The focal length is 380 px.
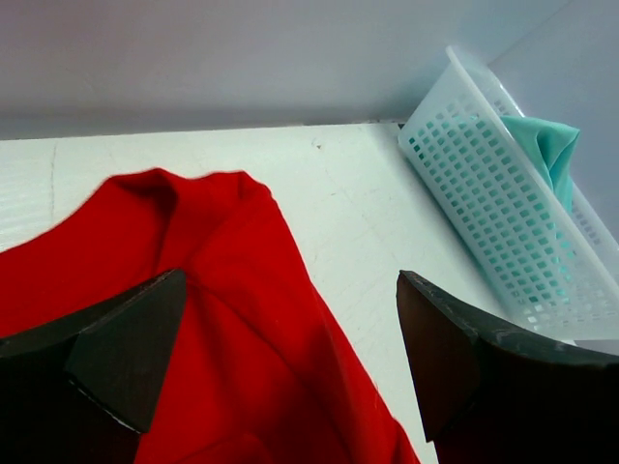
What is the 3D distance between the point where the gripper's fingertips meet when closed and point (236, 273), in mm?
50

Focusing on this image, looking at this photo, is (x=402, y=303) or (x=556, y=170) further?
(x=556, y=170)

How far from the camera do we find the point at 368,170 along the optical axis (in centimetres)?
35.2

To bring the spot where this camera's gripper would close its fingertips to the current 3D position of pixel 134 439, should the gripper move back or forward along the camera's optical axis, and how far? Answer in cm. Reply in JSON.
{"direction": "back", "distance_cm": 4.1}

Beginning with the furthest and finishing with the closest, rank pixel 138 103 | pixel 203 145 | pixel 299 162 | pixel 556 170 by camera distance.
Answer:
pixel 556 170 → pixel 299 162 → pixel 203 145 → pixel 138 103

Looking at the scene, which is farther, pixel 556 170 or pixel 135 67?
pixel 556 170

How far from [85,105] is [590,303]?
1.378 feet

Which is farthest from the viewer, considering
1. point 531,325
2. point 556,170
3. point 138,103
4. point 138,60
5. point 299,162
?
point 531,325

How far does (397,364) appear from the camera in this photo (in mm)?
243

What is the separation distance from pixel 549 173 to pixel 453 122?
9.9 cm

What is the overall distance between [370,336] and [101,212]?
16.8 cm

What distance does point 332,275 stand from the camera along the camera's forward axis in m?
0.243

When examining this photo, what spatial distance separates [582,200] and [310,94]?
18.41 inches

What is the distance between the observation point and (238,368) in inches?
6.63

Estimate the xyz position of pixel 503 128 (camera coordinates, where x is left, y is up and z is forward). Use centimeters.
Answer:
(-18.1, 9.7, 34.0)

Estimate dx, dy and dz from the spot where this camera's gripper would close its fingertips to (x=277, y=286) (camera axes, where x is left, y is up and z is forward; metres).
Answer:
(0.008, -0.010, 0.052)

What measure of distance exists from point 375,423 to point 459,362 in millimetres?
131

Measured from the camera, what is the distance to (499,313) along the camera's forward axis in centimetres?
39.5

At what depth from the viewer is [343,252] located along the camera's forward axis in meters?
0.264

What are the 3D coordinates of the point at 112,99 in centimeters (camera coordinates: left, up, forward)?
(8.6, 6.2, 17.2)

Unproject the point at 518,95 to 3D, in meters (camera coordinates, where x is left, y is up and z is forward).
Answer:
(-0.315, 0.205, 0.547)

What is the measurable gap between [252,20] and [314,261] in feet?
0.447

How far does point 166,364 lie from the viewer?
0.432 feet

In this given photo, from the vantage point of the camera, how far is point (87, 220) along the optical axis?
15.7cm

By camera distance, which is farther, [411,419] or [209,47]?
[411,419]

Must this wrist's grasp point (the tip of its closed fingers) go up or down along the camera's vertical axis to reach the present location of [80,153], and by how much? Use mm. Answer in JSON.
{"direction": "up", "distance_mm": 54}

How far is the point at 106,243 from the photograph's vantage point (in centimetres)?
15.8
